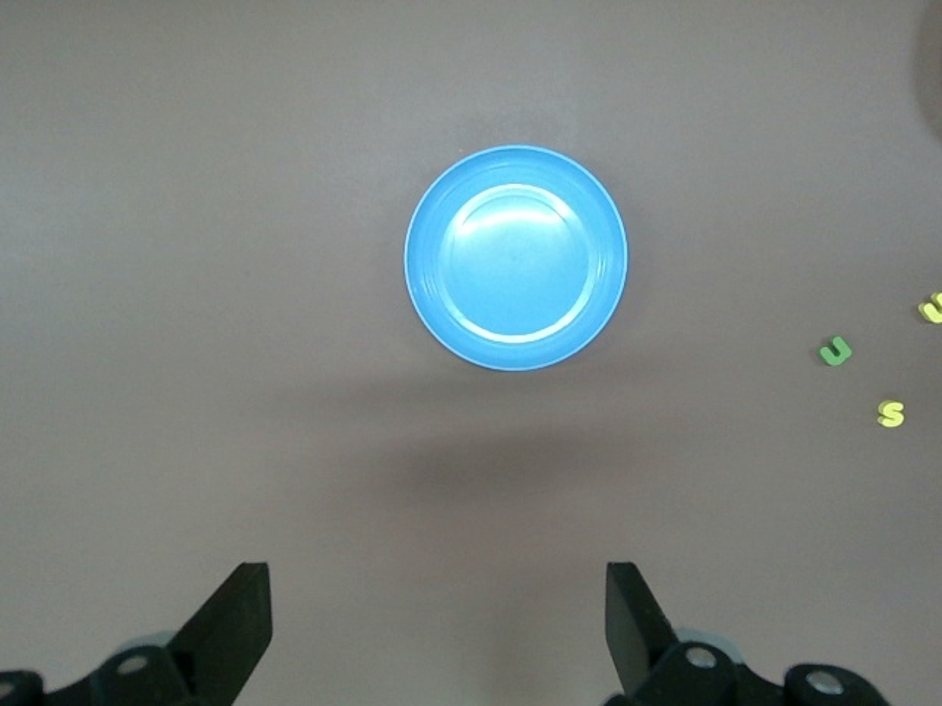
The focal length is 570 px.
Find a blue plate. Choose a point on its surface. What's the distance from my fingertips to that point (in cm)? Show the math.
Where the fingertips would meet: pixel (439, 574), depth: about 16.4 cm
Blue plate: pixel (515, 241), depth: about 51.9 cm
Ahead = object depth - fingertip depth = 51.9 - 16.4 = 35.5 cm
Right of the fingertips: about 4.7 cm
Down from the fingertips: about -16.9 cm
Total distance = sqrt(ahead^2 + right^2 + down^2) = sqrt(35.5^2 + 4.7^2 + (-16.9)^2) = 39.6 cm
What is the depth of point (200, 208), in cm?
52.4
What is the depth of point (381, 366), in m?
0.55
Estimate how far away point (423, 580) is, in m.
0.59
